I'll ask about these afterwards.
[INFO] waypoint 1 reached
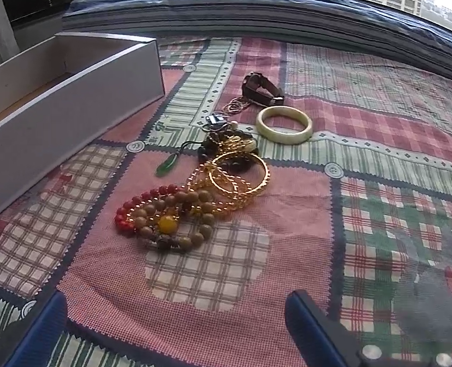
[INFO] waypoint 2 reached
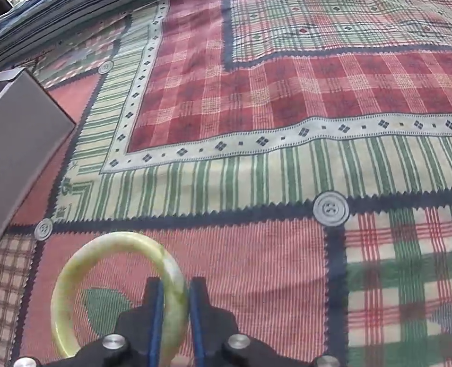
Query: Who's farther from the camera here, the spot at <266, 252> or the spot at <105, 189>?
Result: The spot at <105, 189>
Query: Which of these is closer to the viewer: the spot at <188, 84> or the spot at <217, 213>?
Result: The spot at <217, 213>
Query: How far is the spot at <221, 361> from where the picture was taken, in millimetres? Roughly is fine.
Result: 66mm
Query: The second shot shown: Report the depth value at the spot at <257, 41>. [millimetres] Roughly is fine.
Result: 292mm
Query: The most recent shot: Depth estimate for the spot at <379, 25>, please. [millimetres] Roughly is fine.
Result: 263mm
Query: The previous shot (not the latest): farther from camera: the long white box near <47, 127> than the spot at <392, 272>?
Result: Yes
